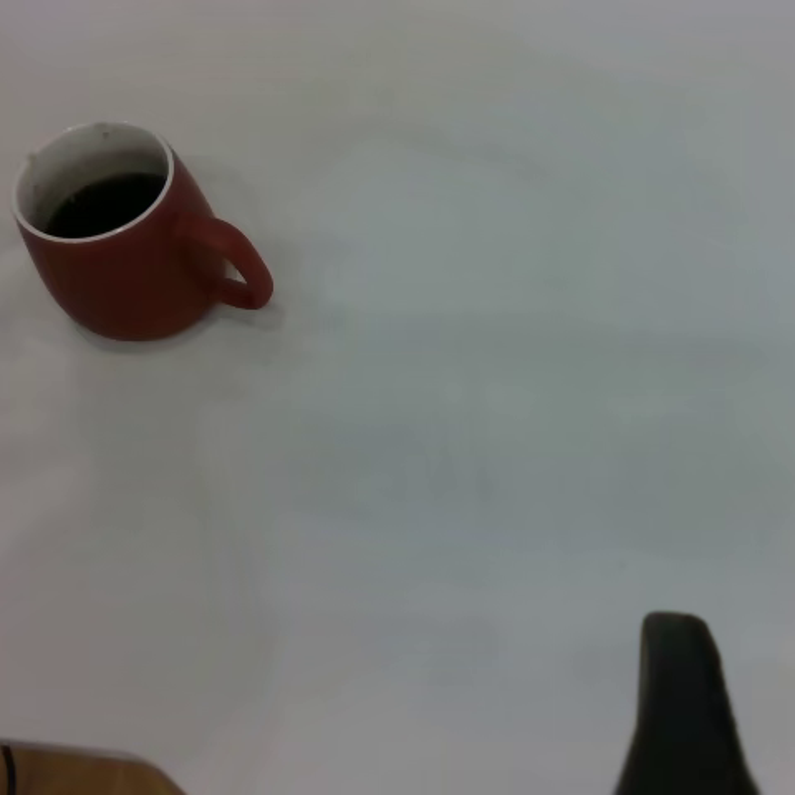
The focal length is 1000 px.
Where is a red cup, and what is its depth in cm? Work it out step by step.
Location: (123, 250)
Opposite edges: (60, 303), (198, 188)
Size in pixels = sqrt((198 - 60)**2 + (303 - 188)**2) = 180 px
True size ~ 9.6 cm
Distance from the camera = focal length * true size / size in pixels = 1000 * 9.6 / 180 = 53.3 cm
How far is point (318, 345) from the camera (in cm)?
55.8
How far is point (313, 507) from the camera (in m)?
0.513
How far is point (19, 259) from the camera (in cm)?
58.3
